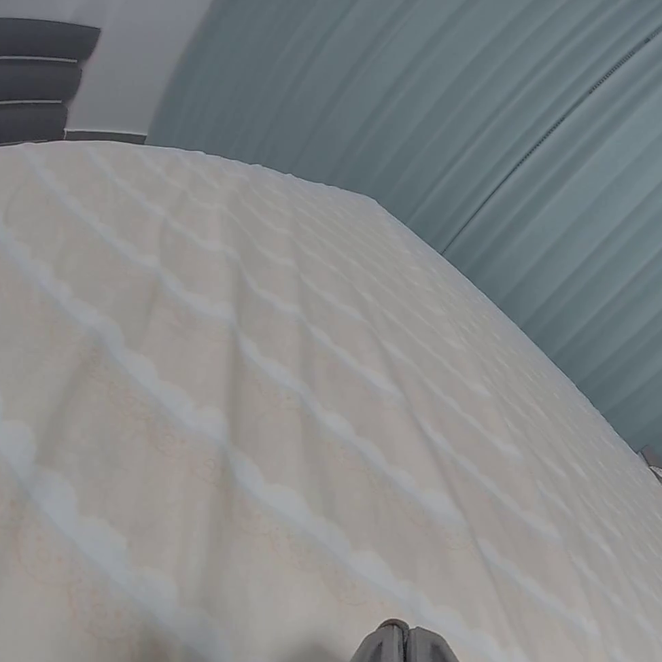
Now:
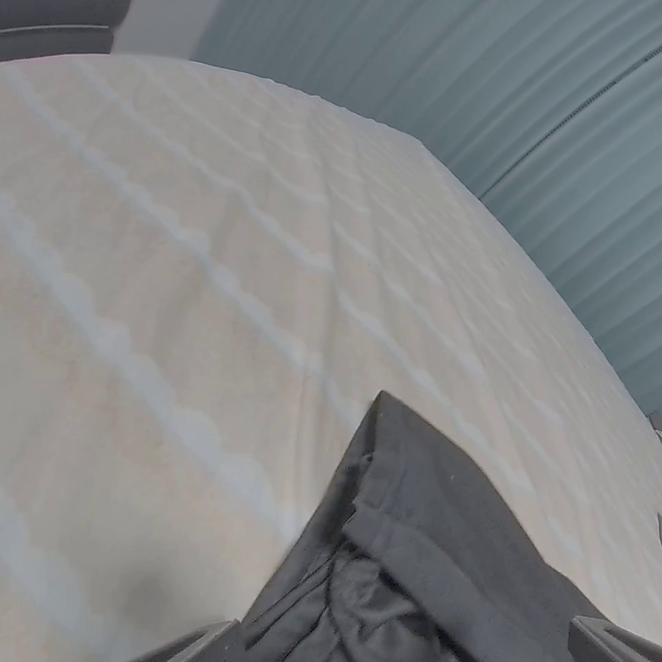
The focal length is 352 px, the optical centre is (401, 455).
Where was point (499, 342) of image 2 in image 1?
[476, 444]
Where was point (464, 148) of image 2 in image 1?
[426, 199]
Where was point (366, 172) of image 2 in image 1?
[304, 247]
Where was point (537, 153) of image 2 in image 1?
[501, 196]
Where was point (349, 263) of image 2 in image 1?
[258, 398]
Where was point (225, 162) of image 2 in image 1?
[98, 275]
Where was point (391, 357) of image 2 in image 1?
[318, 545]
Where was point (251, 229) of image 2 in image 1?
[108, 384]
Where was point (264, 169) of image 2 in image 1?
[152, 273]
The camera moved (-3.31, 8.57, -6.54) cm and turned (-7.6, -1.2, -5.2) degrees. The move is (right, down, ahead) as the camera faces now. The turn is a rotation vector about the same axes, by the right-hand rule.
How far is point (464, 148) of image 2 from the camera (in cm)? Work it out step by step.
Match in image 1: (426, 199)
Lens distortion: too large to triangulate
Estimated depth ~ 108.2 cm
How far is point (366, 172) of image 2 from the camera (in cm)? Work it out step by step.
Match in image 1: (304, 247)
Lens distortion: too large to triangulate
Estimated depth ~ 39.9 cm
